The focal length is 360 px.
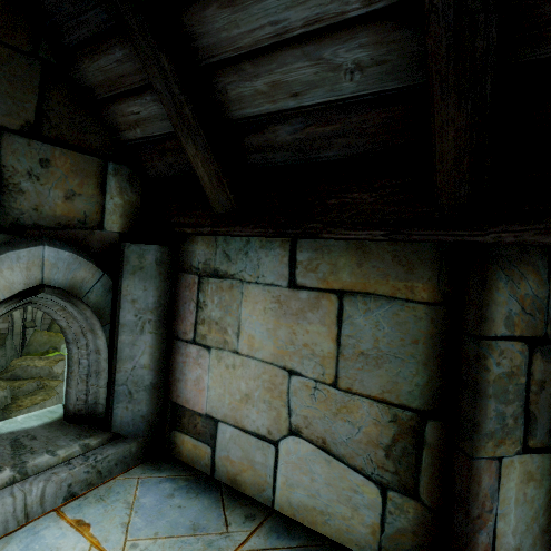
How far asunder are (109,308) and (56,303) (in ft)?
1.05

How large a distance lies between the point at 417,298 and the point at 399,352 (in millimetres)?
259

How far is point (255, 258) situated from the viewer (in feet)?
6.78

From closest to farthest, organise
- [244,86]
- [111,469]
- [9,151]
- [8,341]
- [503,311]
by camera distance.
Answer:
[503,311], [244,86], [9,151], [111,469], [8,341]

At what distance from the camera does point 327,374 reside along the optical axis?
72.4 inches

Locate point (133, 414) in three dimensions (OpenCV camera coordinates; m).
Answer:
(-0.92, 0.89, 2.31)

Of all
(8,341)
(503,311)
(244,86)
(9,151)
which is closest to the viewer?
(503,311)

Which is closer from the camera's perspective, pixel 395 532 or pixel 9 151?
pixel 395 532

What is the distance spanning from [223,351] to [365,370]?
2.88ft

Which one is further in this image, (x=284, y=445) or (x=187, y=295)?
(x=187, y=295)

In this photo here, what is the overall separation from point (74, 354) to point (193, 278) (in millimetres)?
919

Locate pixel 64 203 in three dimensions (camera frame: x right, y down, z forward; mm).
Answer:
(-1252, -431, 2048)

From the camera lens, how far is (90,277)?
7.19 feet

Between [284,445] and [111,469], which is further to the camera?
[111,469]

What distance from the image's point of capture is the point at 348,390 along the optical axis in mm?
1783

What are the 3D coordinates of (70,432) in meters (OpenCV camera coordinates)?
(-1.28, 0.98, 2.24)

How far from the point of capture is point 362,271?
1742mm

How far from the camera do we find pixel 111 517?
6.04 feet

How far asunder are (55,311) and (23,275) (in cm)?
36

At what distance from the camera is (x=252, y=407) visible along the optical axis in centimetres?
208

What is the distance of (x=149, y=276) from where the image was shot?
7.48ft

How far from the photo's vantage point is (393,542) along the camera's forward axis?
1.68 metres

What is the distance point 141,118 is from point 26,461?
1990 millimetres
